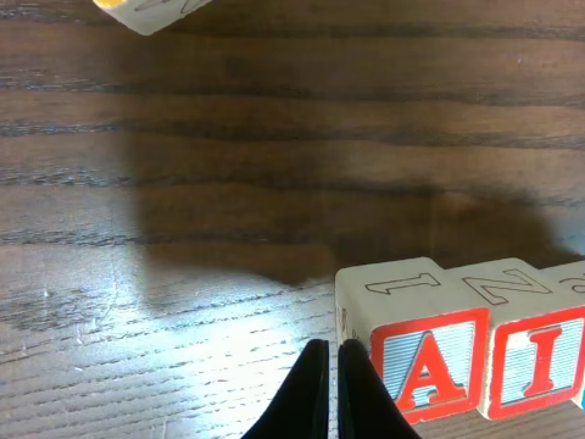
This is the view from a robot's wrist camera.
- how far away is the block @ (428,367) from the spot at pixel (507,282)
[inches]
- 1.5 inches.
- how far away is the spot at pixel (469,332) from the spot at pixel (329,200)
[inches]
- 1.8 inches.
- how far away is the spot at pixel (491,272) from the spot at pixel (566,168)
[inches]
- 1.6 inches.
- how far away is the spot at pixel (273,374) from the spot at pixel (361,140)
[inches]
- 2.8 inches.
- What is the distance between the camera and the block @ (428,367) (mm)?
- 88 millimeters.
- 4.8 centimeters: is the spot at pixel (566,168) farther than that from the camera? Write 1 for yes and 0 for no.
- 1
